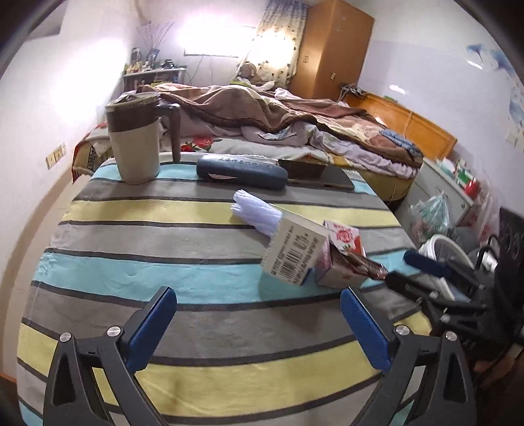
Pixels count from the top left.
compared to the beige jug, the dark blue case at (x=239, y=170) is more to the right in this shot.
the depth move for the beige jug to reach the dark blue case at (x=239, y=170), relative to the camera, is farther
